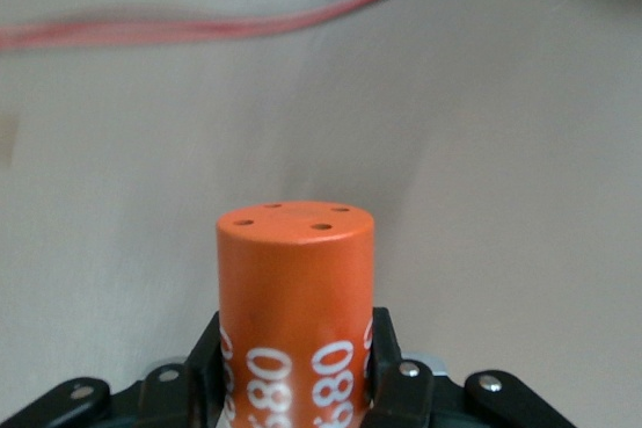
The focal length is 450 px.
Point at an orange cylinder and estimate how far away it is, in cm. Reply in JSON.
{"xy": [294, 259], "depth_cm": 10.5}
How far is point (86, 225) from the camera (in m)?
0.20
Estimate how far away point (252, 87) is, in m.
0.21
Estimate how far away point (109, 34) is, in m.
0.20
